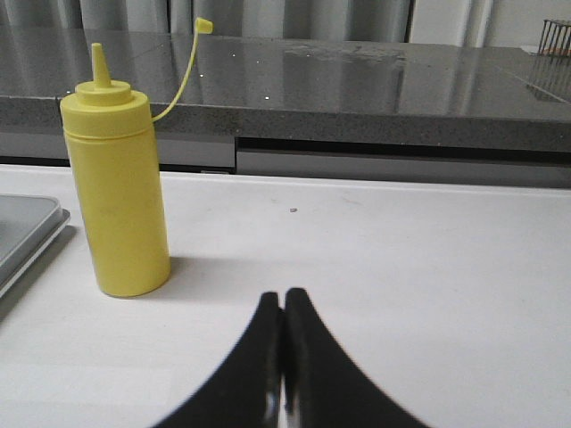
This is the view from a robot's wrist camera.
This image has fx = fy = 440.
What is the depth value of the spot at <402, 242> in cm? 46.9 centimeters.
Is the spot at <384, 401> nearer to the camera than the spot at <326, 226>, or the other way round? The spot at <384, 401>.
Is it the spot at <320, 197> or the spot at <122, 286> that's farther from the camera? The spot at <320, 197>.
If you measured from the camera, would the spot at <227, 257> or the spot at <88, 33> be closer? The spot at <227, 257>.
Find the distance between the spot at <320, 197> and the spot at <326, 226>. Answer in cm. 7.0 centimeters.
